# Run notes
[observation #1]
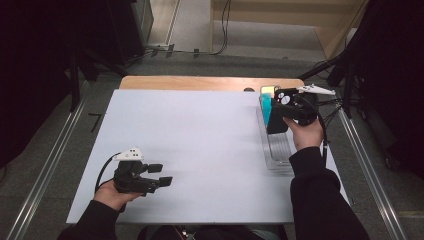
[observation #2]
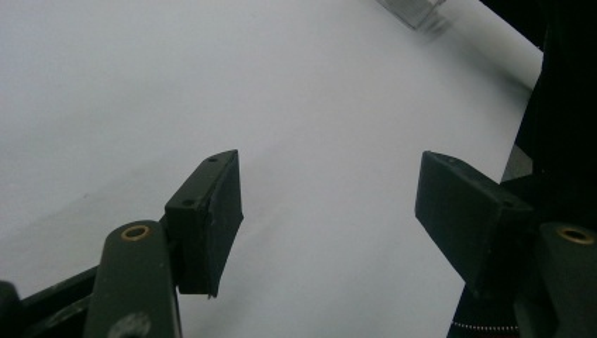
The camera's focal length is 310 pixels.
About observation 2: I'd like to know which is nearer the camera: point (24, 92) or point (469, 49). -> point (24, 92)
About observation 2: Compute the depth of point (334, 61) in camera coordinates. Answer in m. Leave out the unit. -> 0.263
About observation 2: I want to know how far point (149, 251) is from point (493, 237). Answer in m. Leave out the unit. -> 0.079
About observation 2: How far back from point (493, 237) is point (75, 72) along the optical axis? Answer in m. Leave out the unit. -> 0.094
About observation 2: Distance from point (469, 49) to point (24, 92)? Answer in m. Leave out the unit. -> 0.431
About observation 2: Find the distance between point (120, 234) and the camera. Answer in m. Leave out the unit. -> 0.068
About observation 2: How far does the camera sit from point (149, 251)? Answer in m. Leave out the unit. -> 0.062
